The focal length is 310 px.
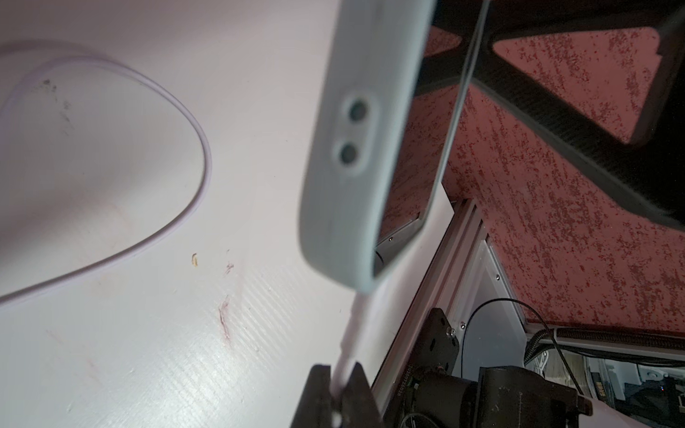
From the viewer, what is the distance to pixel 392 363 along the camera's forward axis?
1.127 feet

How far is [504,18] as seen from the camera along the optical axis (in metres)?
0.092

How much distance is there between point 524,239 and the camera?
53.8 centimetres

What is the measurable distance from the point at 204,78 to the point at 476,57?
0.676ft

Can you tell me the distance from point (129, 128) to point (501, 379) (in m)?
0.324

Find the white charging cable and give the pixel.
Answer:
(349,334)

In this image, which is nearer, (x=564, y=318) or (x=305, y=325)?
(x=305, y=325)

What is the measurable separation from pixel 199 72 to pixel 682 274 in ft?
2.072

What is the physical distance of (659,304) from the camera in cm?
48.1

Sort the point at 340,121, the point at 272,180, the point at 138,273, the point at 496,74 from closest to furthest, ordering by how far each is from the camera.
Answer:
the point at 340,121, the point at 496,74, the point at 138,273, the point at 272,180

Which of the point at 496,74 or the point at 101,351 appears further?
the point at 101,351

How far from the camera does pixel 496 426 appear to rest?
0.809ft

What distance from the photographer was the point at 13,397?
150 mm

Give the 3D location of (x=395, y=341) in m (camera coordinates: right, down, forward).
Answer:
(0.059, 0.132, 0.362)

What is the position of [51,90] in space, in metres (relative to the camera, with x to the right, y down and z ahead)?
(-0.163, -0.065, 0.170)

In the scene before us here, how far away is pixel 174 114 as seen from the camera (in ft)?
0.707

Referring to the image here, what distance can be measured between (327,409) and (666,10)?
130mm

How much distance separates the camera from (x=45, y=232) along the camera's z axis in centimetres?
16.3
